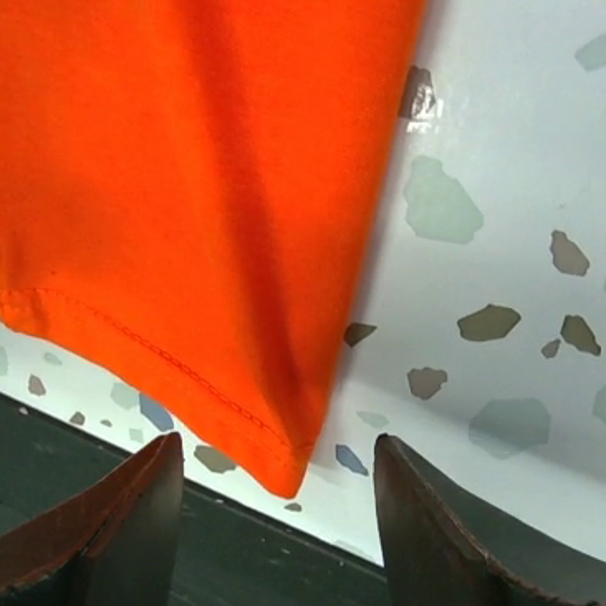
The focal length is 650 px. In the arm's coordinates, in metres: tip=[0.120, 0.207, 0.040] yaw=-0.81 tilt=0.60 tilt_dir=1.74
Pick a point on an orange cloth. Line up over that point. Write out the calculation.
Orange cloth: pixel (128, 154)
Spot straight below the gripper: (329, 393)
Error right in the picture ≈ -0.054 m
Error up in the picture ≈ 0.055 m
Picture right, in the arm's axes = (cos(yaw), sin(yaw)) = (cos(-0.81), sin(-0.81)) = (0.689, -0.724)
Picture up, in the arm's axes = (-sin(yaw), cos(yaw)) = (0.724, 0.689)
Move = error right × picture right + error up × picture up = -0.054 × (0.689, -0.724) + 0.055 × (0.724, 0.689) = (0.003, 0.077) m
Target = tip + move = (0.120, 0.207) + (0.003, 0.077) = (0.123, 0.284) m
Length of the move = √(0.003² + 0.077²) = 0.077 m
Lined up to begin with (within 0.02 m)? 0.077 ≥ 0.02, so no
